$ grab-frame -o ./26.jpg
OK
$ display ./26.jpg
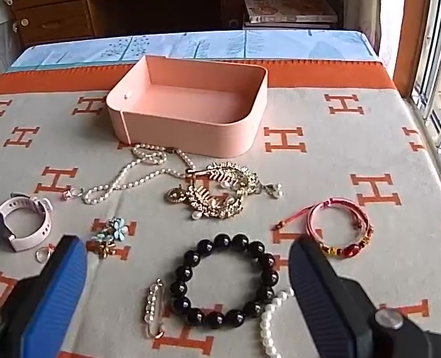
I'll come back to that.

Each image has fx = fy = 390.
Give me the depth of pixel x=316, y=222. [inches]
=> 13.6 inches.
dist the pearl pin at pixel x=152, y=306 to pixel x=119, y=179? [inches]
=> 6.1 inches.
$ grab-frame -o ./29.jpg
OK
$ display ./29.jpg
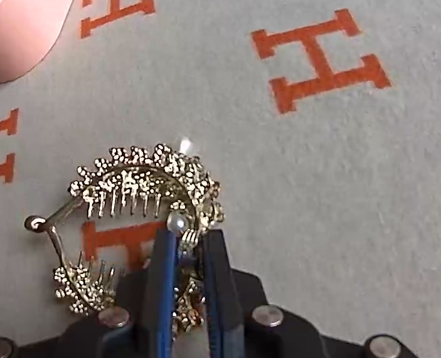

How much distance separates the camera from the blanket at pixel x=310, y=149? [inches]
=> 5.3 inches.
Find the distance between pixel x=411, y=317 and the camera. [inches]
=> 4.2 inches.
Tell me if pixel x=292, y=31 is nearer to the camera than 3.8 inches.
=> Nope.
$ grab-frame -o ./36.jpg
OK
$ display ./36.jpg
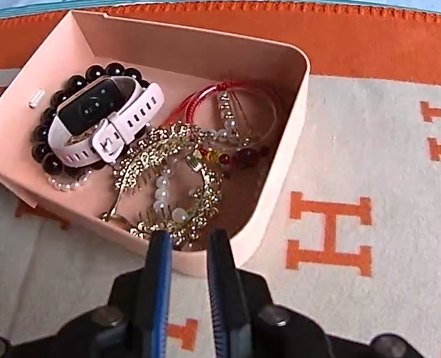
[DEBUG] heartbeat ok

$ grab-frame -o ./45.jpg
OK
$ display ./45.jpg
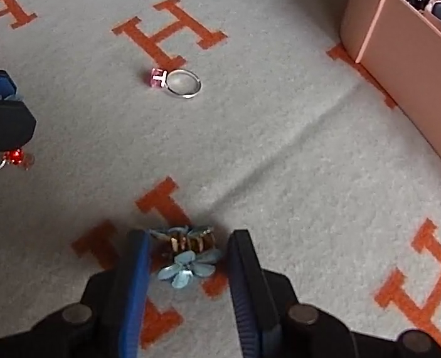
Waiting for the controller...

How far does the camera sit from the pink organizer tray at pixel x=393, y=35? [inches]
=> 6.0 inches.
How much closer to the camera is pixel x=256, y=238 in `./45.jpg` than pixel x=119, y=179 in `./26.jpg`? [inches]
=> 10.3 inches.
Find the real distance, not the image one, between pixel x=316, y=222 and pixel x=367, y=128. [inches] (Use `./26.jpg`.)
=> 6.2 inches.
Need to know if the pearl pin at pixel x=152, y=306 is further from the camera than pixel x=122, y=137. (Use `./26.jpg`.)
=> Nope.
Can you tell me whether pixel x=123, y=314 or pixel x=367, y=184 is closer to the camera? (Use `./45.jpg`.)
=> Pixel x=123, y=314.
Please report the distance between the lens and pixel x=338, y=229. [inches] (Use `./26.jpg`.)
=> 13.3 inches.
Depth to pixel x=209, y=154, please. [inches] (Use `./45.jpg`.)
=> 5.9 inches.
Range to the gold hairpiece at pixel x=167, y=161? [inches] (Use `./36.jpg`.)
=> 8.6 inches.
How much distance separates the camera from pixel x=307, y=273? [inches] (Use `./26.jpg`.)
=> 4.2 inches.
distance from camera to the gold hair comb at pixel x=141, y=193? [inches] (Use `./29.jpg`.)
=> 5.6 inches.
